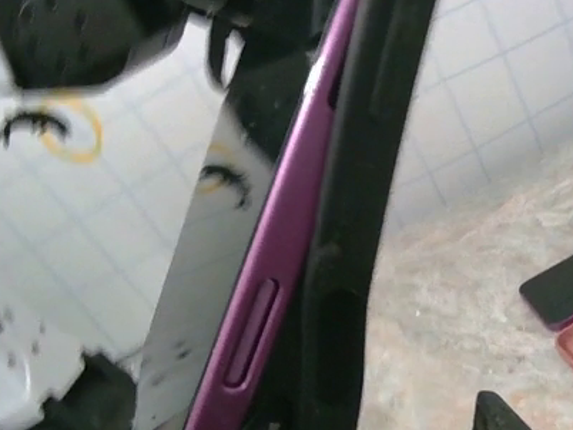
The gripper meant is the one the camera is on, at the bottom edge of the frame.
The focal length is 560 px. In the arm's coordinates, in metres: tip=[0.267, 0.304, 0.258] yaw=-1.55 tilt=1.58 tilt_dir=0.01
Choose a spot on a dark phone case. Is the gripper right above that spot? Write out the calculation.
Dark phone case: pixel (364, 163)
Going straight down, the gripper lands: below the image
Gap right in the image ≈ 0.021 m
Gap up in the image ≈ -0.007 m (measured in the arm's xy plane; from this camera angle, the point appears above the landing spot)
Image right, in the arm's axes = (cos(yaw), sin(yaw)) = (cos(-1.55), sin(-1.55)) = (0.021, -1.000)
Image up, in the arm's axes = (-sin(yaw), cos(yaw)) = (1.000, 0.021)
Move = gap right * image right + gap up * image up = 0.021 * (0.021, -1.000) + (-0.007) * (1.000, 0.021) = (-0.007, -0.021) m
Target = tip + move = (0.267, 0.304) + (-0.007, -0.021) = (0.260, 0.283) m
Length of the move = sqrt((-0.007)^2 + (-0.021)^2) = 0.022 m
Lined up (within 0.02 m)? 0.022 >= 0.02, so no
